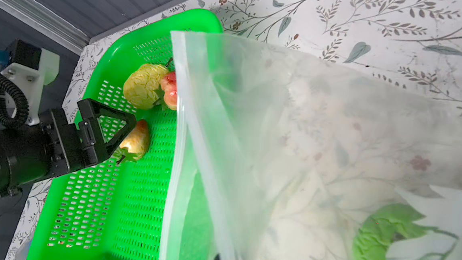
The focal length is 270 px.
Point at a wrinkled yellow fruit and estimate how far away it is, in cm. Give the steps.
Location: (143, 83)
Edges: (135, 107), (151, 64)
Apparent size = sqrt((151 - 135)^2 + (107 - 64)^2) = 46 px
True size ≈ 7.1 cm
Distance = focal length * true size / apparent size = 270 * 7.1 / 46 = 41.7 cm
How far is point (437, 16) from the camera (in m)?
0.284
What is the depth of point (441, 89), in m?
0.258
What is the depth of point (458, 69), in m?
0.257
